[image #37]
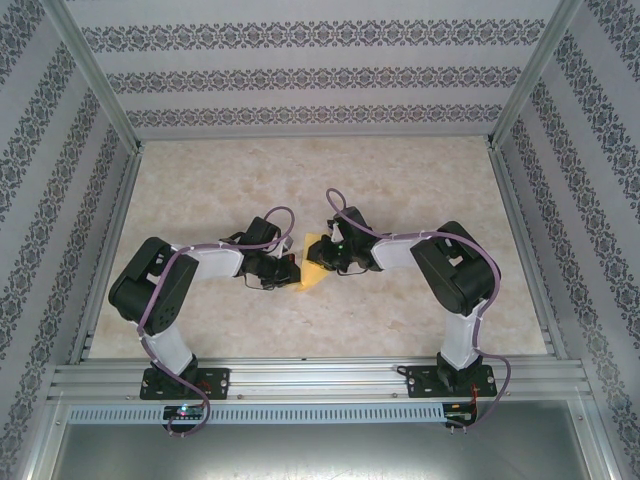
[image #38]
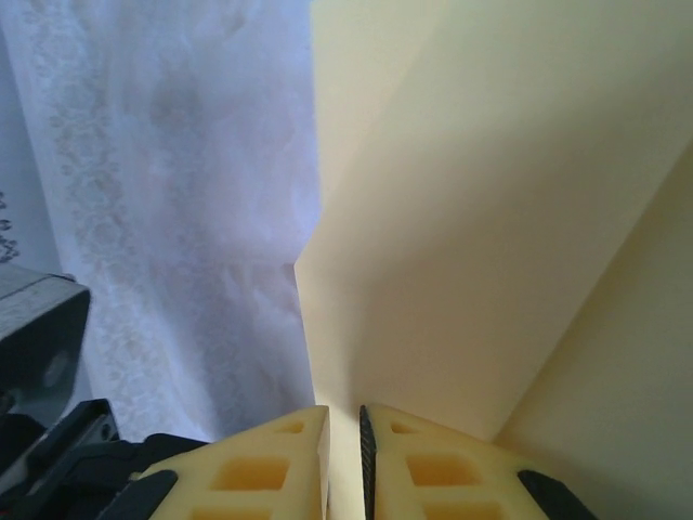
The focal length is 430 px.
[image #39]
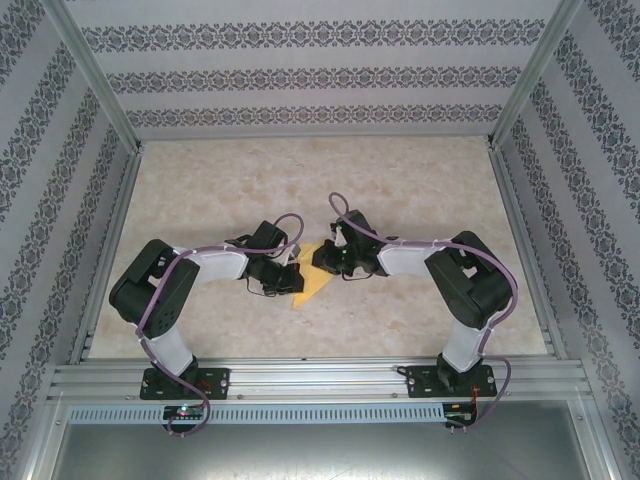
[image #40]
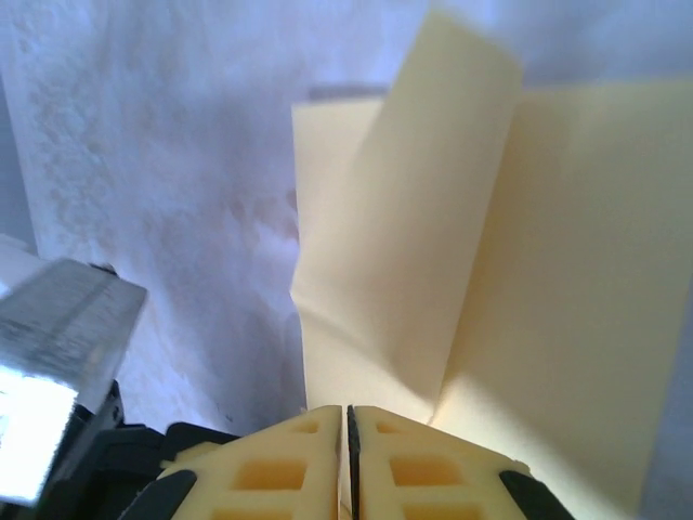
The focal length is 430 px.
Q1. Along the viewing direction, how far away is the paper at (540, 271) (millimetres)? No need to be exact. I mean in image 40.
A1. 84

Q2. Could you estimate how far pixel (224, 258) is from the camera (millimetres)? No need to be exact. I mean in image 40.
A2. 175

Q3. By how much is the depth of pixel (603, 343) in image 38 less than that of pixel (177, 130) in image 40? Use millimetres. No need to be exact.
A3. 123

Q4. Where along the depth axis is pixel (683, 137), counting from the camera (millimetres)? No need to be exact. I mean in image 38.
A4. 49

